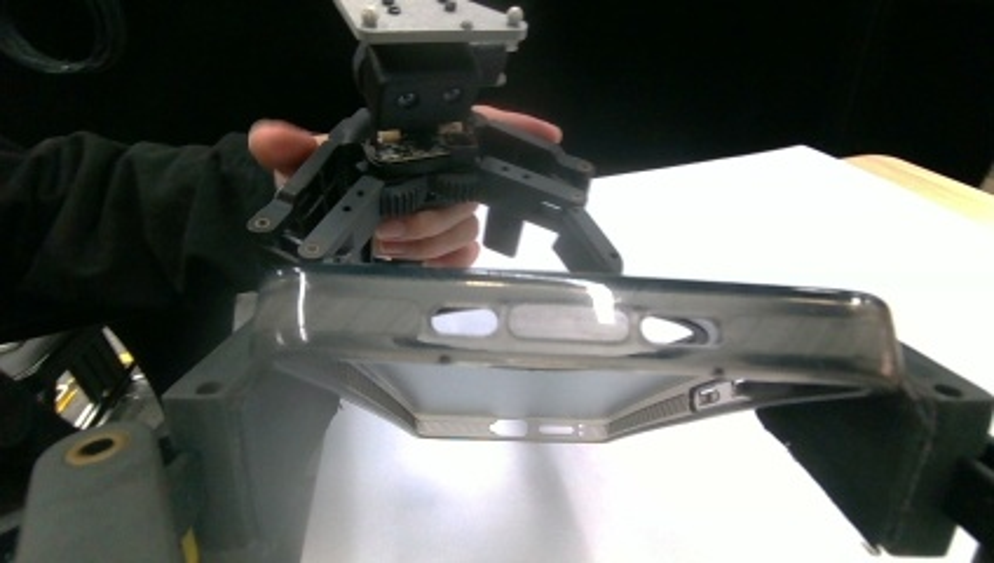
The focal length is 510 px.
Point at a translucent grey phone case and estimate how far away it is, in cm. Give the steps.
Pixel: (481, 355)
Edges: (253, 345), (899, 372)
Size in pixels = sqrt((899 - 253)**2 + (372 - 345)**2) = 647 px
Physical size ~ 7.5 cm
Distance = focal length * physical size / size in pixels = 510 * 7.5 / 647 = 5.9 cm
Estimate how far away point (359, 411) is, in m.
0.307
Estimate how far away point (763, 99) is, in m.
1.255
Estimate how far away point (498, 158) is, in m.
0.230
